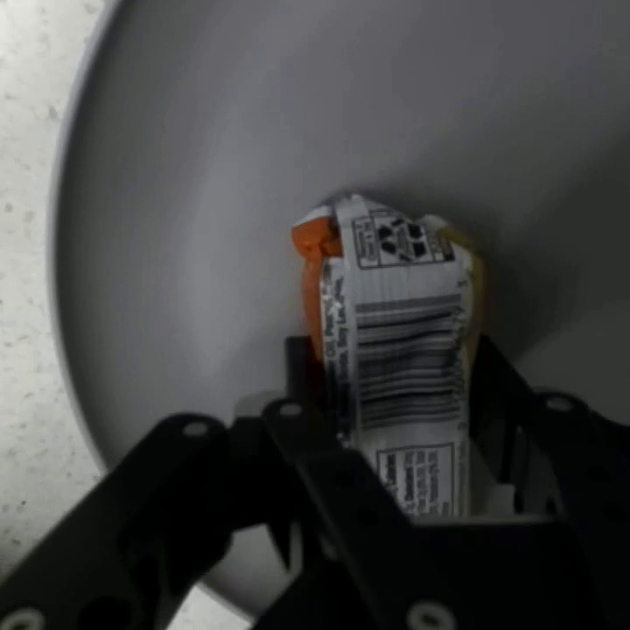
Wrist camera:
**Does dragging the barcode rightward take it away from the middle of the image?**
yes

**If the barcode were pushed directly away from the centre of the photo, which way would it move in the image, right or left?**
right

